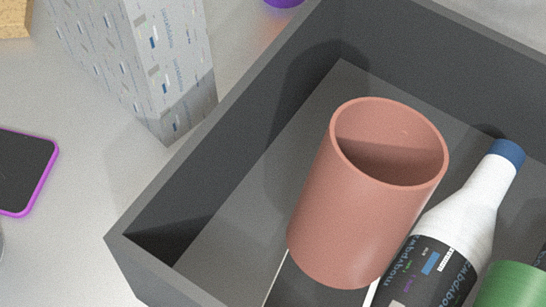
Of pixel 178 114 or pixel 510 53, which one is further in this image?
pixel 178 114

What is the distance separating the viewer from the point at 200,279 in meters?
0.602

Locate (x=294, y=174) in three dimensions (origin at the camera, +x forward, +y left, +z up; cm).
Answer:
(64.8, -1.9, -1.8)

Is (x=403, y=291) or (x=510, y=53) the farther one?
(x=510, y=53)

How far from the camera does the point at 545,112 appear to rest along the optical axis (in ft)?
1.952

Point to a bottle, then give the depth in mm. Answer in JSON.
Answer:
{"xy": [452, 239], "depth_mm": 549}

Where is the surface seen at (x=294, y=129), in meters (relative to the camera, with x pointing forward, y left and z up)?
(0.671, -0.019, 0.022)

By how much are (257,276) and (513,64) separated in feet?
0.854

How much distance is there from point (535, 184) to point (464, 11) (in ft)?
0.646

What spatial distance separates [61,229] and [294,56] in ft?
0.799

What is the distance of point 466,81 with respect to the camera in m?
0.624

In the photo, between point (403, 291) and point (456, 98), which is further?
point (456, 98)

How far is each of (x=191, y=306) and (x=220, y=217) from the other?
0.148m

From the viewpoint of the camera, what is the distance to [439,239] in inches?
21.66

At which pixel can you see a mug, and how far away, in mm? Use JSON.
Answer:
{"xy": [357, 207], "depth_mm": 456}

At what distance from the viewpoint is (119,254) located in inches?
19.83

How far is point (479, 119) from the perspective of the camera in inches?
25.71

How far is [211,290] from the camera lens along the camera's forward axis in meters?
0.597

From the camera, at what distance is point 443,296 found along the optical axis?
0.532 meters
